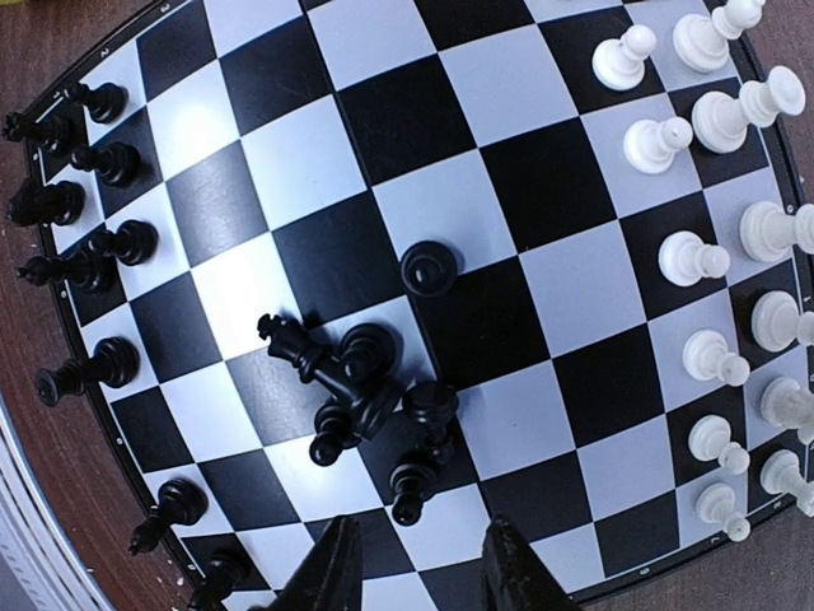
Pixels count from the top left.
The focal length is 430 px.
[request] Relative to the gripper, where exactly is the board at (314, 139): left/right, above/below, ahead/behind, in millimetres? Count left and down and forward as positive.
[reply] 31, -83, 64
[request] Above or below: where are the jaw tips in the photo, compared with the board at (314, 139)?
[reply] below
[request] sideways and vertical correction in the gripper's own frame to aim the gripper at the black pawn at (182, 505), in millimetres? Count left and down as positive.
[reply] 87, 34
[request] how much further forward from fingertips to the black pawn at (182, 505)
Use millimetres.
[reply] 28
